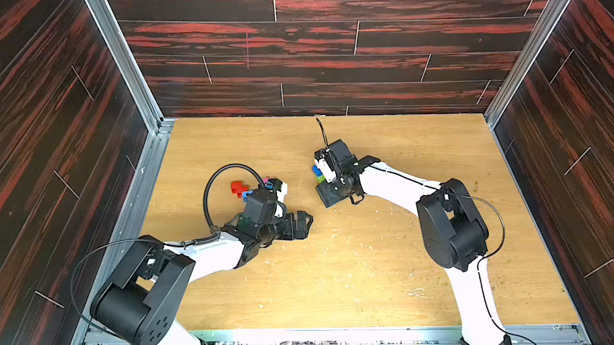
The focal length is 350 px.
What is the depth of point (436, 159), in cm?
112.1
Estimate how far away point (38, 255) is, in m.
0.726
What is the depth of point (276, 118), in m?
1.247
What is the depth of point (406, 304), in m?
0.849
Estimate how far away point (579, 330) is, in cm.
84.4
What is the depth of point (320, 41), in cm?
99.5
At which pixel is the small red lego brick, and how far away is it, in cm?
(235, 186), 104.5 cm
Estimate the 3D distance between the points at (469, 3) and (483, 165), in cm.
49.3
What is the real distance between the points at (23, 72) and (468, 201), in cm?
87.4
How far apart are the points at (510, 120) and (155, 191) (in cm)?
115.7
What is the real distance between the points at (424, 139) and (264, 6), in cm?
66.4
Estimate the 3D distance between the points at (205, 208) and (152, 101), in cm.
57.2
